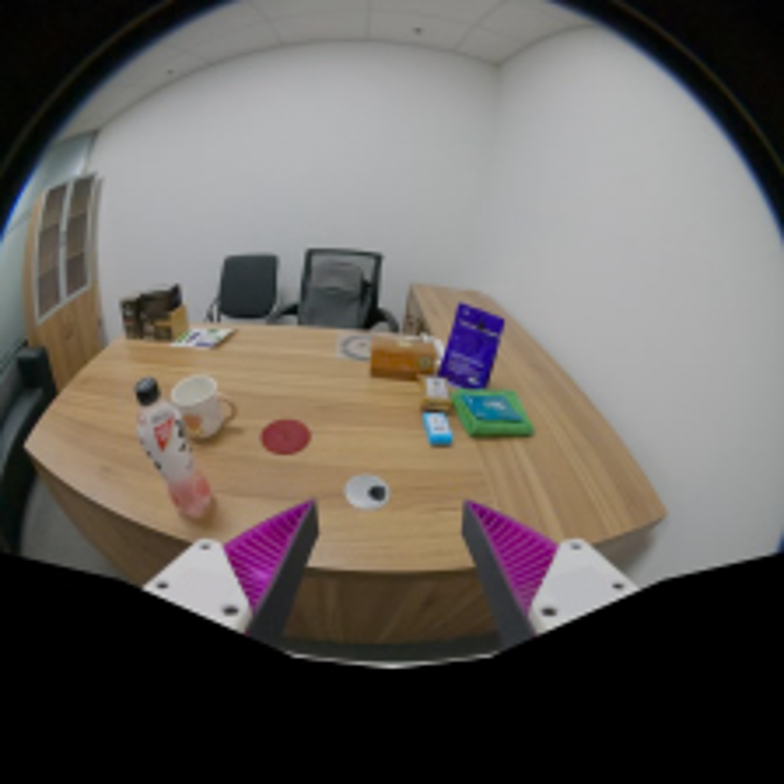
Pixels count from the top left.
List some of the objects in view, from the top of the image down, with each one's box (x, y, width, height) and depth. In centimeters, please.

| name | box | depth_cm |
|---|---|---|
| black office chair | [270, 248, 129, 84] | 143.0 |
| black office chair | [206, 256, 74, 66] | 158.9 |
| purple bag | [438, 304, 66, 84] | 69.4 |
| brown cardboard box | [371, 336, 67, 46] | 70.7 |
| white mug | [172, 374, 66, 64] | 49.2 |
| brown cardboard box | [420, 374, 32, 39] | 65.4 |
| pink drink bottle | [136, 378, 78, 140] | 26.1 |
| green packet | [452, 388, 84, 50] | 64.1 |
| blue small box | [424, 413, 28, 31] | 57.2 |
| red round coaster | [262, 420, 50, 35] | 51.9 |
| white round disc | [343, 476, 45, 35] | 44.4 |

